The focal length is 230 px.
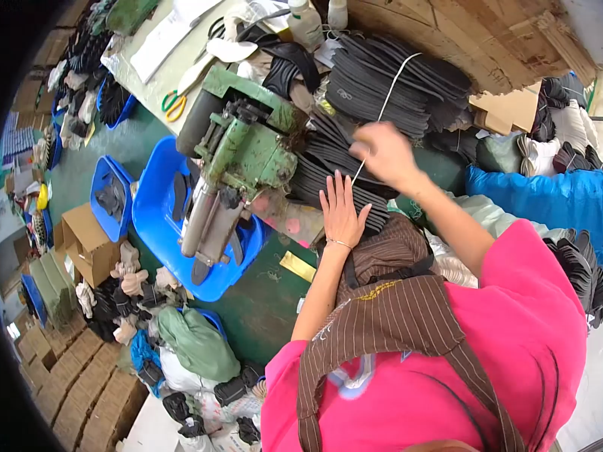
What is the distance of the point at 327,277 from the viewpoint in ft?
1.434

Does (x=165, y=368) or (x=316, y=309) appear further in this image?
(x=165, y=368)

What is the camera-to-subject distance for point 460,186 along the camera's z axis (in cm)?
113.7

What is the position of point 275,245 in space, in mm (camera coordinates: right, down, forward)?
(-170, 125, 1504)

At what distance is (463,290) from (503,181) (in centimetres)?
111.4

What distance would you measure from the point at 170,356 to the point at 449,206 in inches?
101.01

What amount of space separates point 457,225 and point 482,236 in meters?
0.046

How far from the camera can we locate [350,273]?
43.1 centimetres

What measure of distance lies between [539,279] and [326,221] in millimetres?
417

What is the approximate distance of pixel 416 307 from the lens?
21.6cm

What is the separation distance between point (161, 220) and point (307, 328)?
961mm

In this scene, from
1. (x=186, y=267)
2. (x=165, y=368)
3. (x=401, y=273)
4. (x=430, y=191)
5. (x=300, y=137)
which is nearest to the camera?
(x=430, y=191)

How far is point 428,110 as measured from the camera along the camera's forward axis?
0.416 metres

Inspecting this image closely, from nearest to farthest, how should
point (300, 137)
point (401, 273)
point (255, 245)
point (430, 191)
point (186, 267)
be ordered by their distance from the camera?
point (430, 191), point (401, 273), point (300, 137), point (255, 245), point (186, 267)

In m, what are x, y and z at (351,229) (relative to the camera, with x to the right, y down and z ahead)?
(0.103, 0.006, 0.475)

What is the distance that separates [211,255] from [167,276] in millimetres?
1515

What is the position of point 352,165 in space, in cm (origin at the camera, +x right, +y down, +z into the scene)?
(11.3, -13.7, 50.1)

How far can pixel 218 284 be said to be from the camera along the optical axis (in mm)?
918

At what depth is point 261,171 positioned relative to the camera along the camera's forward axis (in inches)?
16.78

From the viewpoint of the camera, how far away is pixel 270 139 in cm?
40.5

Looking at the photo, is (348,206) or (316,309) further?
(348,206)

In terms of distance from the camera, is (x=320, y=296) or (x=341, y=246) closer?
(x=320, y=296)

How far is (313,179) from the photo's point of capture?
504 millimetres
